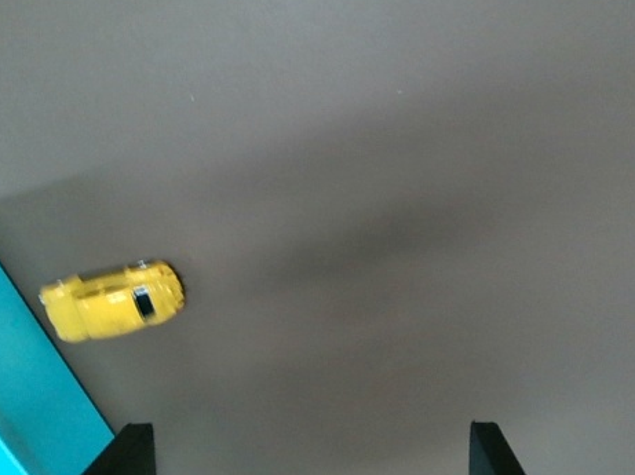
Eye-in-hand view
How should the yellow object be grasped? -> Gently, across its narrow sides
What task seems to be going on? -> Picking up a toy car
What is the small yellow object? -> A toy car
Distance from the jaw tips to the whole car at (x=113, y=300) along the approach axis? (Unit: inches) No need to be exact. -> Approximately 9 inches
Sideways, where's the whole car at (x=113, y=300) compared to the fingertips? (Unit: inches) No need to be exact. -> 6 inches left
